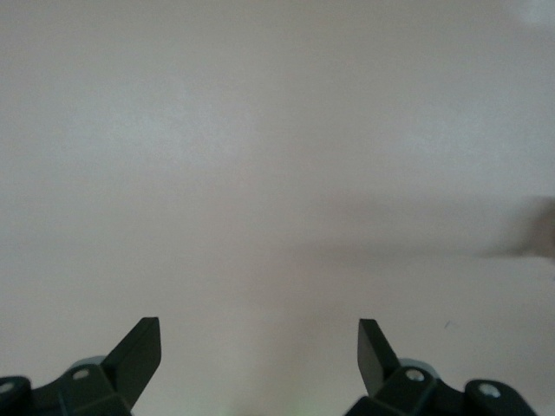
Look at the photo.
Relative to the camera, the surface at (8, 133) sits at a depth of 23.7 in.
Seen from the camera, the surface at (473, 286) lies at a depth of 26.0 in.
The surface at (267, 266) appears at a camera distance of 25.5 in.
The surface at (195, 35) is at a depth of 23.0 in.
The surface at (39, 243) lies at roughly 24.9 in from the camera.
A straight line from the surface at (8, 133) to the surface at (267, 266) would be 20.9 in long.
